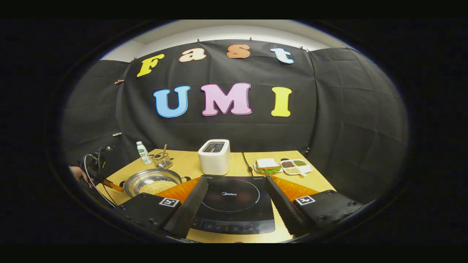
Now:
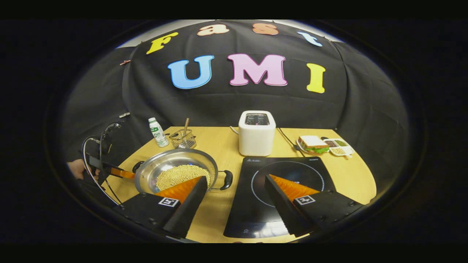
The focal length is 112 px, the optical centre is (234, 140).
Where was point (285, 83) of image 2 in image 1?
[249, 111]
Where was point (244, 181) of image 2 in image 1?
hidden
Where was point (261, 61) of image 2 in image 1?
[229, 91]
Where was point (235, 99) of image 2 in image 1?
[207, 127]
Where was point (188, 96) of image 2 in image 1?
[169, 123]
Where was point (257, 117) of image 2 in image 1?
[217, 145]
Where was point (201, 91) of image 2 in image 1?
[179, 120]
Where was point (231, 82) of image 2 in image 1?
[203, 112]
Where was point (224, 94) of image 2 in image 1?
[198, 123]
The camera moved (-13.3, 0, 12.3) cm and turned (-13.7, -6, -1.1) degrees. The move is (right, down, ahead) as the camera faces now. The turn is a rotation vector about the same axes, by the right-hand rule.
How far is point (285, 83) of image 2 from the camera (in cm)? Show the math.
Same point in image 1: (249, 111)
Lens distortion: too large to triangulate
Estimated depth ≈ 57.1 cm
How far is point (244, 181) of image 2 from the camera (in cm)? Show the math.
Same point in image 1: hidden, so can't triangulate
Estimated depth ≈ 27.3 cm
